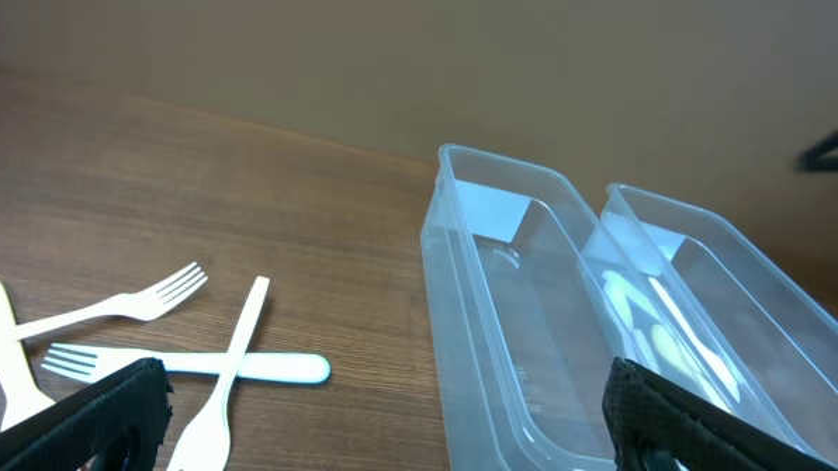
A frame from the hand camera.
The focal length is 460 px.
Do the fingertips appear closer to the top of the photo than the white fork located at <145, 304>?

No.

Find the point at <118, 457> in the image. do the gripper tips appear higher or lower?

In the image, the gripper tips appear higher than the point at <118, 457>.

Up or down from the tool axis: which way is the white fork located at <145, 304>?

Move down.

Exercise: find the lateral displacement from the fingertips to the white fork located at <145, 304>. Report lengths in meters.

Something like 0.162 meters to the left.

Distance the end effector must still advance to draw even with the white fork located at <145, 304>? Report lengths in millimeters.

Around 175 millimeters to go.

